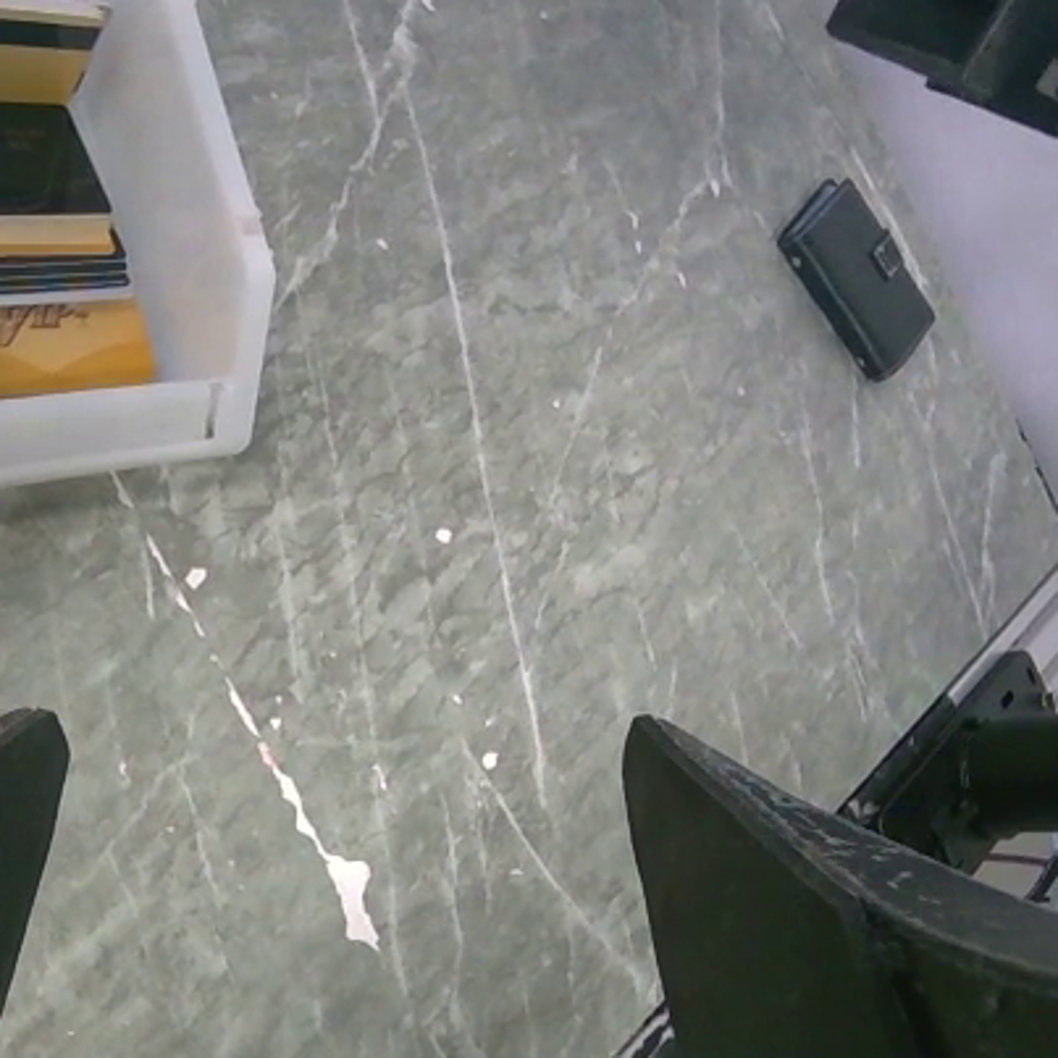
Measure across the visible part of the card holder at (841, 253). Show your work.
Real size ≈ 11.2 cm
Edges: (806, 201), (911, 352)
Size in the image = √((911 - 806)² + (352 - 201)²) = 184 px
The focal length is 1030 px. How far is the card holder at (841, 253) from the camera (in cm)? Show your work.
Depth = focal length · real size / size in the image = 1030 · 11.2 / 184 = 62.7 cm
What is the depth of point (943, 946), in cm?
6.9
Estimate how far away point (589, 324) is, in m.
0.50
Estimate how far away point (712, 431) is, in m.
0.53
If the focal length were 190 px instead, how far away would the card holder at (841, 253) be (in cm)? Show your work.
Depth = focal length · real size / size in the image = 190 · 11.2 / 184 = 11.6 cm
